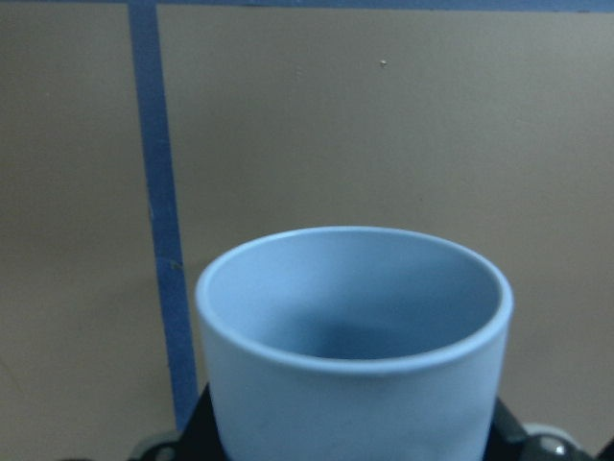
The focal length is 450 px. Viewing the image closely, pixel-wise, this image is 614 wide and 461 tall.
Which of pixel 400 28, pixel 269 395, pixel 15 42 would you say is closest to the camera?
pixel 269 395

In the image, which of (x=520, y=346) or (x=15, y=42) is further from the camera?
(x=520, y=346)

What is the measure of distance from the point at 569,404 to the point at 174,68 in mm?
238

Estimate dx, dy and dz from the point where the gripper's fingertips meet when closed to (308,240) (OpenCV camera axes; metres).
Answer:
(-0.012, -0.054, 0.003)

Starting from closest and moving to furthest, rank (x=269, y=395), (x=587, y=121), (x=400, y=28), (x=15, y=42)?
(x=269, y=395), (x=15, y=42), (x=400, y=28), (x=587, y=121)

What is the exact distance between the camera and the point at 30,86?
0.516 feet

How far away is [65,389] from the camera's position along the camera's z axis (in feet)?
0.555

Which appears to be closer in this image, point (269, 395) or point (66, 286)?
point (269, 395)

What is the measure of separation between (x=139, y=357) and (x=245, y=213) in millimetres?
69

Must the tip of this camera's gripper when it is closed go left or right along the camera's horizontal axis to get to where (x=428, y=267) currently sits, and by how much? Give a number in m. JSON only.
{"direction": "right", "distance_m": 0.032}

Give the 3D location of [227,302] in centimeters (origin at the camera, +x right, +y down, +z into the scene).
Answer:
(-2.6, 2.3, 14.3)

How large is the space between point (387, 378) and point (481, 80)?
15.2 centimetres

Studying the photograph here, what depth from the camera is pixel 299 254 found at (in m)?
0.159

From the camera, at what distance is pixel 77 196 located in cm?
16.4

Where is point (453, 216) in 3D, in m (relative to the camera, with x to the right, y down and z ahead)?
(0.063, -0.006, 0.196)

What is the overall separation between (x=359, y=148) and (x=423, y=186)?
3.3cm

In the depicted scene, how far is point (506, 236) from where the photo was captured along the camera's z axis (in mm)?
203

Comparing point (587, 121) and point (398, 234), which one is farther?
point (587, 121)

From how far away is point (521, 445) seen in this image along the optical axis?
0.343 feet

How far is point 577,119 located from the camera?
0.205m

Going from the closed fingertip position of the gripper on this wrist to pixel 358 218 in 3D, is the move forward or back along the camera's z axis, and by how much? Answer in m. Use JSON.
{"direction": "forward", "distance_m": 0.027}

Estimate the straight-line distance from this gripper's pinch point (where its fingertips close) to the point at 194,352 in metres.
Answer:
0.061

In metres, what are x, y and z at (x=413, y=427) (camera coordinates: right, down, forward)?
(0.022, 0.042, 0.095)

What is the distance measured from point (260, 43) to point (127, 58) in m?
0.050

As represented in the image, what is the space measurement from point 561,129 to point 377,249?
11.3 cm

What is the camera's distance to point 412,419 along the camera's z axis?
0.310 ft

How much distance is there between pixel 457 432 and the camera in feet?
0.350
